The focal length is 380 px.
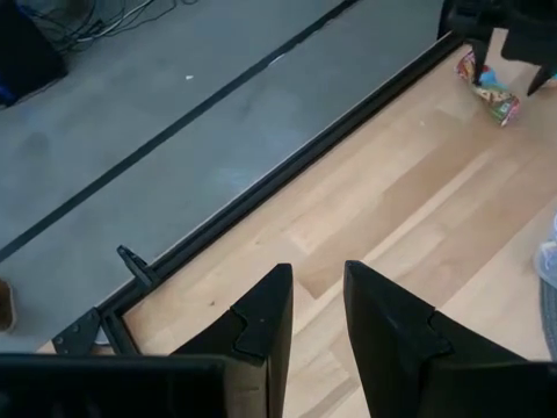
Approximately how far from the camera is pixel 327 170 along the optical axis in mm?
514

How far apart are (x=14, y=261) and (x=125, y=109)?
3.248 ft

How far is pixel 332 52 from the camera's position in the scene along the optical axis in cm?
202.5

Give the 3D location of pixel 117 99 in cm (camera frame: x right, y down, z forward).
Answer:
(-95.8, -65.3, 221.7)

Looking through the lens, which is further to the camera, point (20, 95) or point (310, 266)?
point (20, 95)

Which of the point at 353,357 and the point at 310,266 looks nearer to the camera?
the point at 353,357

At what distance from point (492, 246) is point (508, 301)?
0.062 metres

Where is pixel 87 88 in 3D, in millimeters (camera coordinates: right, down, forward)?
(-1211, -761, 2351)

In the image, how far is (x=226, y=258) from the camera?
0.472 metres

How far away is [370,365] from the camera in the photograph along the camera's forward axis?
82 mm

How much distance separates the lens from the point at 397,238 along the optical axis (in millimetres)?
442

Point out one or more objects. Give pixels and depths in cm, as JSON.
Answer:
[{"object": "bar", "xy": [486, 89], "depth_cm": 50.2}]

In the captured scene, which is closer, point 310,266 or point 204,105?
point 310,266

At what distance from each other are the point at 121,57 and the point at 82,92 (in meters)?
0.344

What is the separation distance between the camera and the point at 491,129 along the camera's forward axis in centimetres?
49.7

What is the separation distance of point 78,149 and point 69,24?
121.0 centimetres

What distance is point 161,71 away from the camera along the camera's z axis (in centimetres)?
226.6

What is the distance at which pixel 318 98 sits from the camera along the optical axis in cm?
186.0
